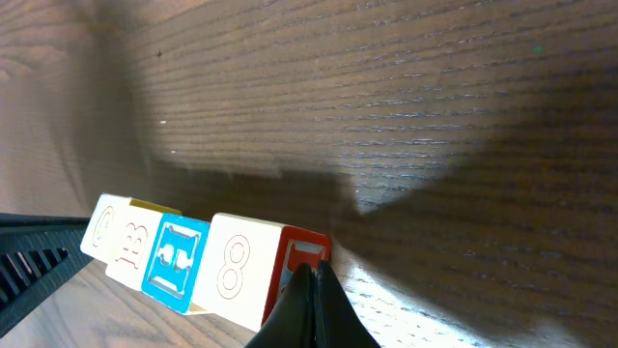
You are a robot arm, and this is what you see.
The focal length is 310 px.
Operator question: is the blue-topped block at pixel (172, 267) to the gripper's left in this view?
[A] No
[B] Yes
B
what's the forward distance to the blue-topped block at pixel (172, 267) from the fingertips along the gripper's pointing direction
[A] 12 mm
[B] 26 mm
A
